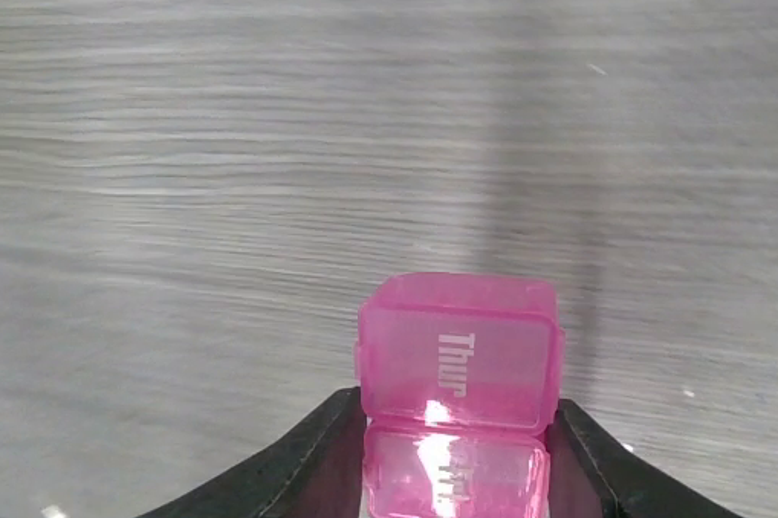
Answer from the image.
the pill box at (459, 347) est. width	4.0 cm
